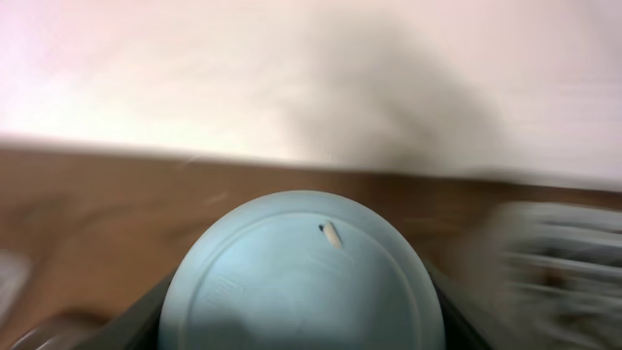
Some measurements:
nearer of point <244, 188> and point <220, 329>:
point <220, 329>
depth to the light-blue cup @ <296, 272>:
2.7 inches
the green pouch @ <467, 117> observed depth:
not in this picture
